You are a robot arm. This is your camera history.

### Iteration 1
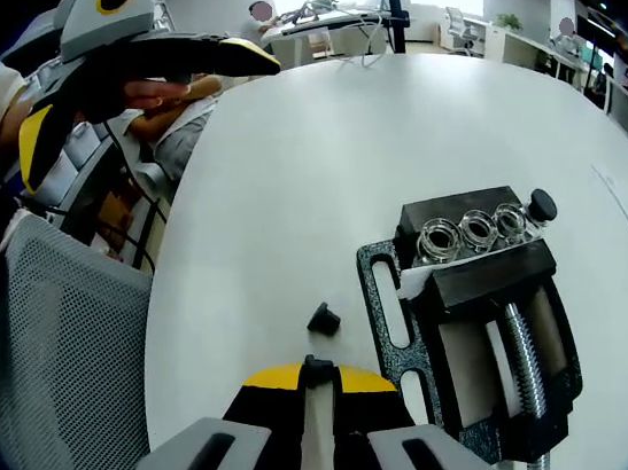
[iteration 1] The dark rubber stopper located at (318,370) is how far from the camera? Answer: 11.6 cm
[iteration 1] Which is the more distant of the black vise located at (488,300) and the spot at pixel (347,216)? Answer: The spot at pixel (347,216)

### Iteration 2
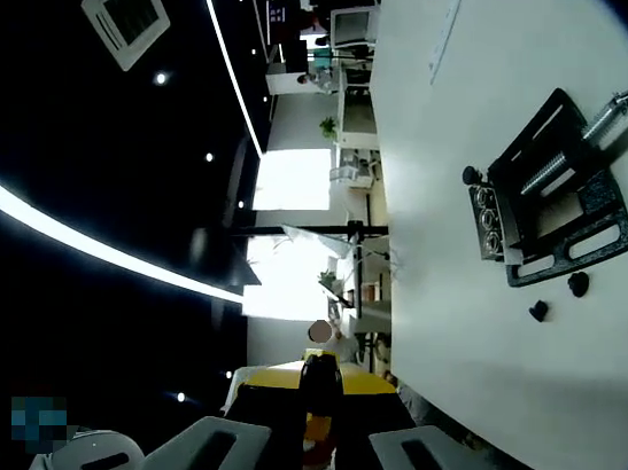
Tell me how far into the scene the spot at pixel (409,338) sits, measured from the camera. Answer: 50.5 cm

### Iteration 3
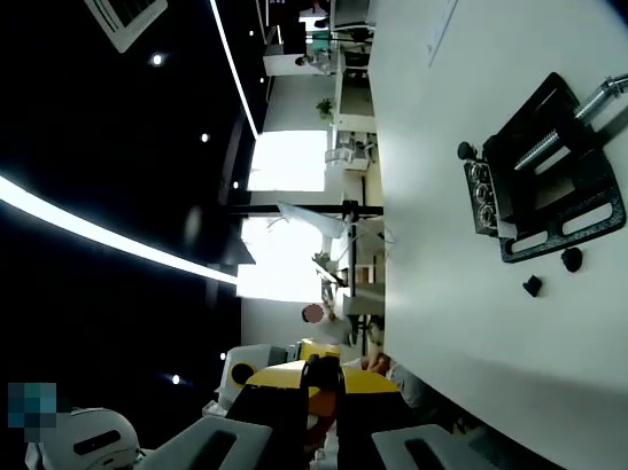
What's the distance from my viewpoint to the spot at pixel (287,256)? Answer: 452.2 cm

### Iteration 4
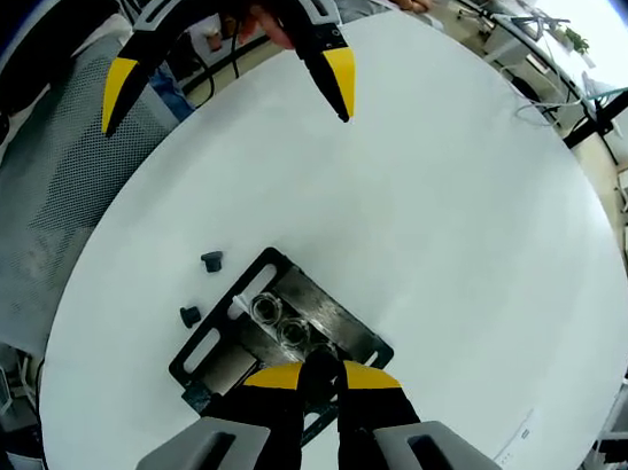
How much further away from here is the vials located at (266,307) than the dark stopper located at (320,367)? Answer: 2.7 cm
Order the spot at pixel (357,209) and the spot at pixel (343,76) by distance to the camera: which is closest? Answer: The spot at pixel (343,76)
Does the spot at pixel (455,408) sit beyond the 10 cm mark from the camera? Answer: Yes
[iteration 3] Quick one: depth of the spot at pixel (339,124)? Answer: 365.6 cm

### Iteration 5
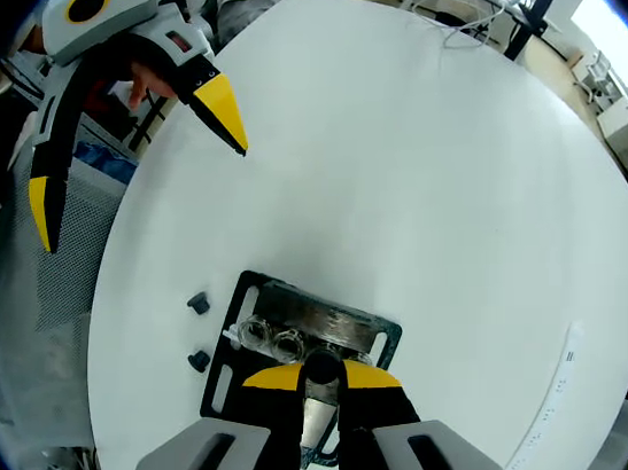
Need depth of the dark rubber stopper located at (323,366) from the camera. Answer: 11.4 cm
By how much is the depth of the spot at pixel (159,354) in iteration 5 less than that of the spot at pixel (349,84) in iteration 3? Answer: 324.0 cm
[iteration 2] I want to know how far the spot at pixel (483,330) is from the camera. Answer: 23.1 cm
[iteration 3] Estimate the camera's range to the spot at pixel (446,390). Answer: 26.9 cm
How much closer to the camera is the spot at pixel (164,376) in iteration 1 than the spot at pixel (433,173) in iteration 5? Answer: 7.2 cm
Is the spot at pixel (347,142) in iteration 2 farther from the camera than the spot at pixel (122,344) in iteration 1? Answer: Yes
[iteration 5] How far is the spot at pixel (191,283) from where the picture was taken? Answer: 19.3 cm
